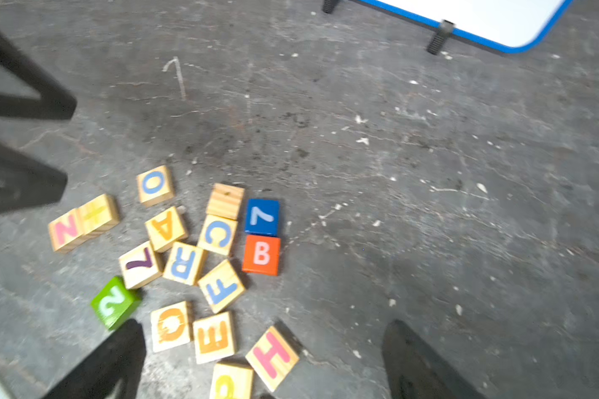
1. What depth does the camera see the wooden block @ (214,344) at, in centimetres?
22.3 cm or so.
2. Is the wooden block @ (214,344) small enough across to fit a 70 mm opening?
Yes
